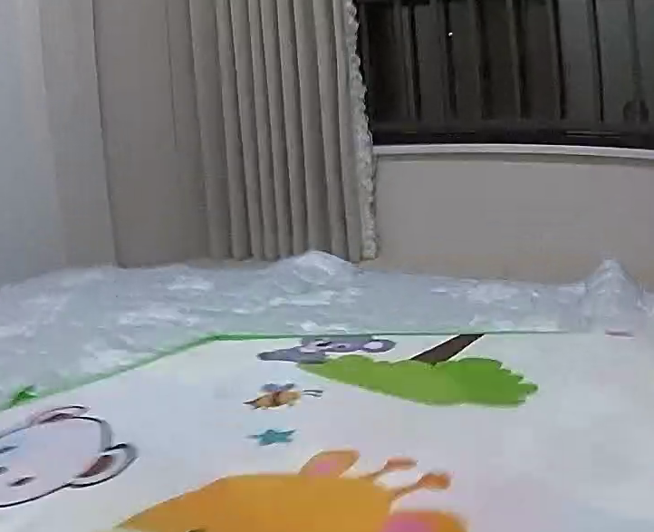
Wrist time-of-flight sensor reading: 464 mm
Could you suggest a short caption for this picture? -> Cartoon animal mat in a curtained room
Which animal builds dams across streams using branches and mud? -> The beaver
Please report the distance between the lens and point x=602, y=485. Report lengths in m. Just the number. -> 0.48
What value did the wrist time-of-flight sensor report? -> 464 mm
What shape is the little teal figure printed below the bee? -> It is shaped like a five-pointed star.
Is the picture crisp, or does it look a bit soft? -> It looks a bit soft and grainy, with fine details smudged.
